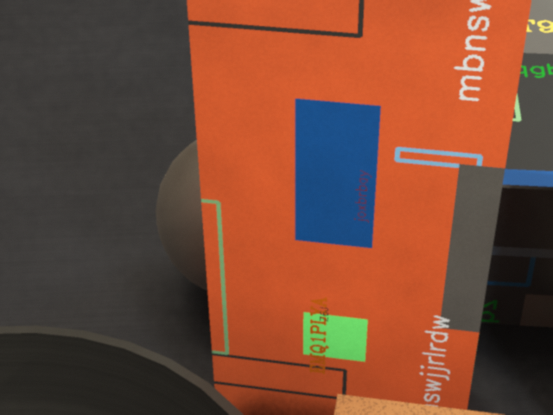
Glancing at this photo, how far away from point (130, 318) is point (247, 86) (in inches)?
6.40

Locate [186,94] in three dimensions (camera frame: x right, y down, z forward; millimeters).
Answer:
(-47, -58, 540)

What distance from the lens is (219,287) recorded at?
328 mm

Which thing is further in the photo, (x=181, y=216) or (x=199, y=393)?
(x=181, y=216)

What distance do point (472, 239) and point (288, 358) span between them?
0.260 feet

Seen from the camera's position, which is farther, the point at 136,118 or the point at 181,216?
the point at 136,118

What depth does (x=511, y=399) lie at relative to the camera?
38.0 centimetres

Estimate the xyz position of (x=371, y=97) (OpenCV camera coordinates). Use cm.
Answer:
(2.5, -2.9, 27.5)

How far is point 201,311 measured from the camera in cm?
41.7

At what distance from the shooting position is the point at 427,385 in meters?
0.339

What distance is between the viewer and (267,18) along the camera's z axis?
0.871 feet

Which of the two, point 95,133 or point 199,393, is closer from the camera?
point 199,393

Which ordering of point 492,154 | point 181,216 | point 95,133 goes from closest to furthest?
1. point 492,154
2. point 181,216
3. point 95,133

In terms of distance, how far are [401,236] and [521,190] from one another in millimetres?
82

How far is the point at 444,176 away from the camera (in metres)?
0.287

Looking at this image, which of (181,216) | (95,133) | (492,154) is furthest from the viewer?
(95,133)

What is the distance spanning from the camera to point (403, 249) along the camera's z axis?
1.002ft

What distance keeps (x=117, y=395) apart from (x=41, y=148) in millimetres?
215

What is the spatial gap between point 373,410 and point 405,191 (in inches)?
2.39

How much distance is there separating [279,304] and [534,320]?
0.413ft

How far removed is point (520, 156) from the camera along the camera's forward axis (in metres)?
0.379

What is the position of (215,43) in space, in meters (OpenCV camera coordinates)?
(-0.016, -0.043, 0.273)

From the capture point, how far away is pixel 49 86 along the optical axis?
1.796 ft
